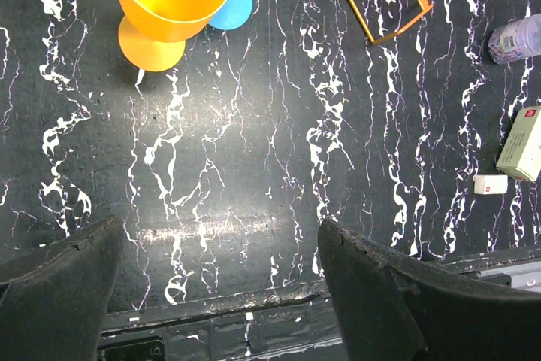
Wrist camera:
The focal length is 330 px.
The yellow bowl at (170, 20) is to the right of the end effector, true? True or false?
false

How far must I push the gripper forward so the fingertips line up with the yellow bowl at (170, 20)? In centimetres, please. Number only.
14

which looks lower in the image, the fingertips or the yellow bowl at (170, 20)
the fingertips

